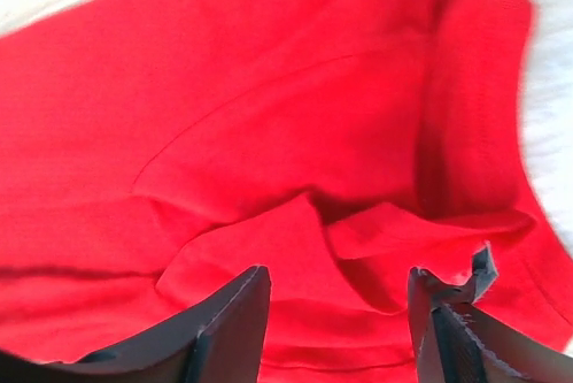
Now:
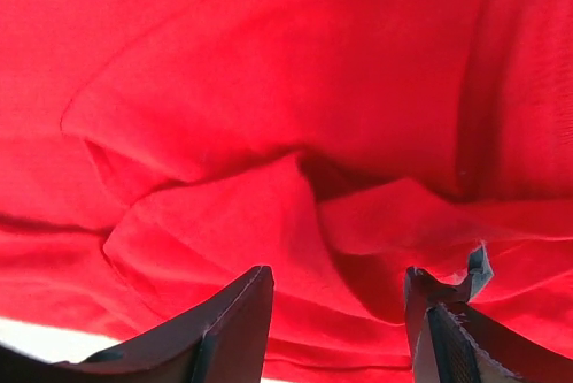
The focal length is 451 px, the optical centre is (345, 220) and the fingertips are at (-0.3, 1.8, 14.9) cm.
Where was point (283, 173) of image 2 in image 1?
[298, 207]
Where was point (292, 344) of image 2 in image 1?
[307, 349]
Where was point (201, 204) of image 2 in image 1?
[237, 237]
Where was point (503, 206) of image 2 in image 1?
[457, 218]
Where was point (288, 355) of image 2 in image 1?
[305, 361]
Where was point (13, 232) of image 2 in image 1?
[80, 281]
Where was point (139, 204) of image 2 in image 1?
[187, 246]
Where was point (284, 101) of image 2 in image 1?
[297, 159]
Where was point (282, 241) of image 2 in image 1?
[299, 256]
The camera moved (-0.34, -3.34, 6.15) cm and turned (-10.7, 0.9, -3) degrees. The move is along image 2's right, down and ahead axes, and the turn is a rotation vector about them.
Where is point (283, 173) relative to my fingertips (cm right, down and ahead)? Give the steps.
Match in image 1: (298, 207)
Lens distortion: small
Without the rotation = (298, 207) rotated by (10.7, -0.9, 3) degrees = (293, 118)
Disparity in y = 118 - 173 = -55 px
Pixels from centre = 118 - 220 = -102 px
Depth = (focal length * move down - pixels from centre * move ahead) / disparity = (451 * (-3.34) - (-102) * 6.15) / (-55) = (-1506.34 - (-627.3)) / (-55) = -879.04 / (-55) = 16.0 cm
Right of the camera = (x - centre x) * depth / focal length = (283 - 345) * 16.0 / 451 = -2.2 cm
Down from the camera = (y - centre y) * depth / focal length = (173 - 220) * 16.0 / 451 = -1.7 cm
From the fingertips = (right, down, depth) - fingertips = (-2.2, -1.7, 16.0) - (-0.3, 1.8, 14.9) = (-1.9, -3.5, 1.1) cm
Between the fingers? no
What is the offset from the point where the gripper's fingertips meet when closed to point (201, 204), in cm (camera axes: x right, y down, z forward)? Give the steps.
Match in image 1: (237, 237)
Lens distortion: small
Without the rotation = (237, 237) rotated by (10.7, -0.9, 3) degrees = (230, 146)
Disparity in y = 146 - 204 = -58 px
Pixels from centre = 146 - 220 = -74 px
Depth = (focal length * move down - pixels from centre * move ahead) / disparity = (451 * (-3.34) - (-74) * 6.15) / (-58) = (-1506.34 - (-455.1)) / (-58) = -1051.24 / (-58) = 18.1 cm
Right of the camera = (x - centre x) * depth / focal length = (201 - 345) * 18.1 / 451 = -5.8 cm
Down from the camera = (y - centre y) * depth / focal length = (204 - 220) * 18.1 / 451 = -0.6 cm
From the fingertips = (right, down, depth) - fingertips = (-5.8, -0.6, 18.1) - (-0.3, 1.8, 14.9) = (-5.5, -2.4, 3.2) cm
Between the fingers? no
